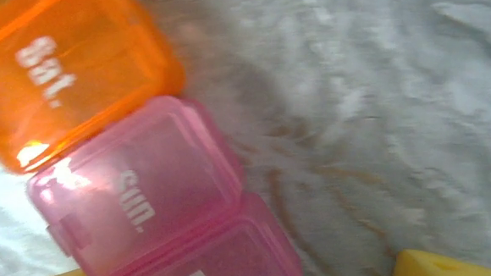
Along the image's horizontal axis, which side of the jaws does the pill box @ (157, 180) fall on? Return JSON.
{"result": "left"}
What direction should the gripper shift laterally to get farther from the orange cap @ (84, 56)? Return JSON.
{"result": "right"}
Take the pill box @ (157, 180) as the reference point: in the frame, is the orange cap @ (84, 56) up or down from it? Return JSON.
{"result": "up"}
